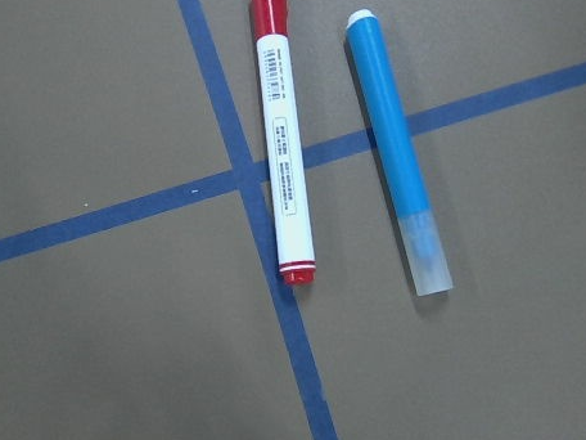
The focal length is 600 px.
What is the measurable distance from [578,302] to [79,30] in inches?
10.37

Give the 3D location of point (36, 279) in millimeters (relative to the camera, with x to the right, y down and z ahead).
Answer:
(-115, 27, 264)

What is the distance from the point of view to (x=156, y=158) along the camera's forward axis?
276 mm

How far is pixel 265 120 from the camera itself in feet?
0.89

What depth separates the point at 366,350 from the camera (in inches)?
10.18

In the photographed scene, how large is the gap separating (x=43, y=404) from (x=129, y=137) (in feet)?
0.41

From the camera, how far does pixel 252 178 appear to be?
0.28 meters

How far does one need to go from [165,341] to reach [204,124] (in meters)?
0.10

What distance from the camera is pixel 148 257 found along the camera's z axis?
0.875ft

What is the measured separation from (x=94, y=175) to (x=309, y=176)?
99mm

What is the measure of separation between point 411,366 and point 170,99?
0.16 m

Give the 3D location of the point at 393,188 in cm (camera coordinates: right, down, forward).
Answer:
(4.4, -1.4, 26.5)

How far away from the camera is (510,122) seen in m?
0.28

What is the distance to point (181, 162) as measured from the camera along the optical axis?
27.6 cm

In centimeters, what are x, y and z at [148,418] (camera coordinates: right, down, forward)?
(-6.2, 8.5, 25.2)

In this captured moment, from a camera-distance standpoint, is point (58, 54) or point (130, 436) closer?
point (130, 436)

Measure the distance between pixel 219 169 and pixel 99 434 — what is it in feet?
0.42

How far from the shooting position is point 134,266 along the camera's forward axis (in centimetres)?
26.6

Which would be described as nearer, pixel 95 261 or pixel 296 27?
pixel 95 261

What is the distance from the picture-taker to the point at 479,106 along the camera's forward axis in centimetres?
28.2
